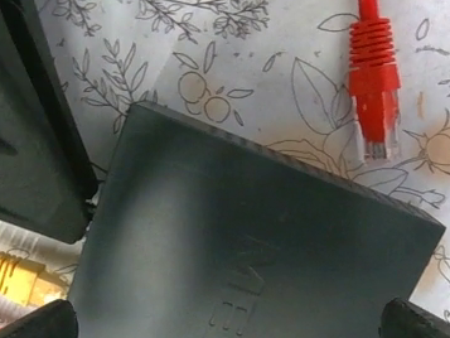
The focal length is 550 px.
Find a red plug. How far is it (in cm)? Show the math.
Location: (372, 56)
Edges: (351, 48), (394, 48)
Apparent size = 394 − 351 = 43 px
Physical size ≈ 1.3 cm
Distance = focal length × physical size ÷ apparent size = 550 × 1.3 ÷ 43 = 16.6 cm
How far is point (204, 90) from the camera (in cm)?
17.5
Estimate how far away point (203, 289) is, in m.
0.168
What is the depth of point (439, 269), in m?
0.192
